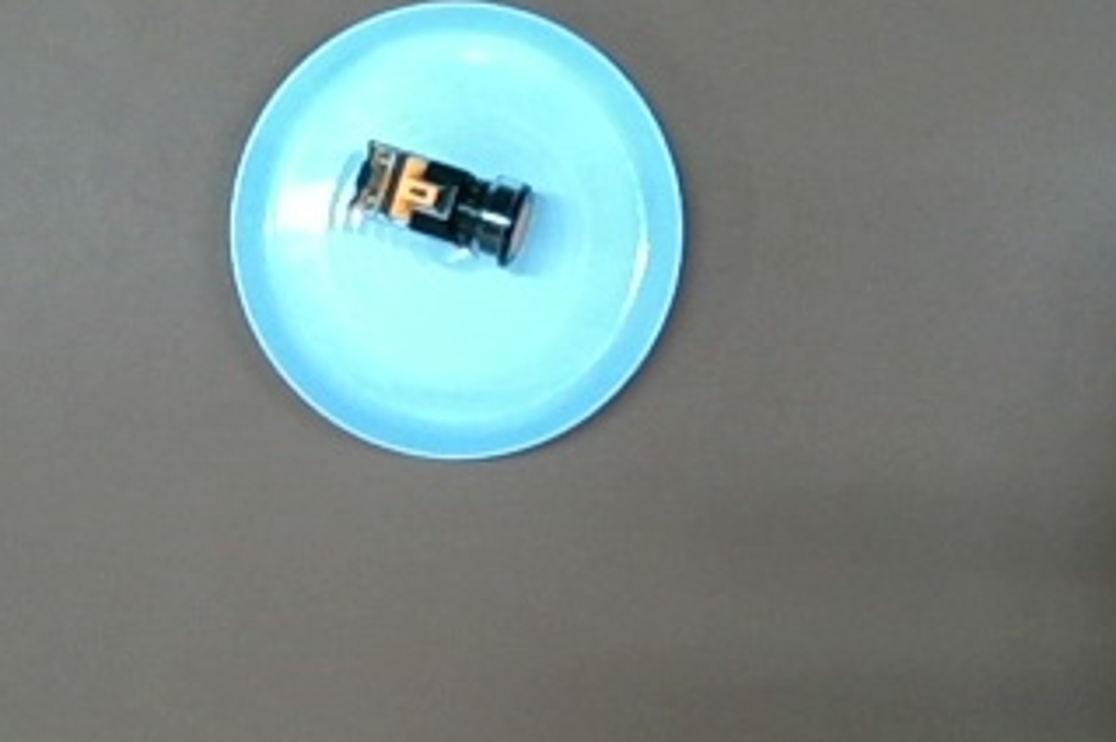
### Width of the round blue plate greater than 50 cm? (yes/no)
No.

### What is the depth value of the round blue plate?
About 57.3 cm.

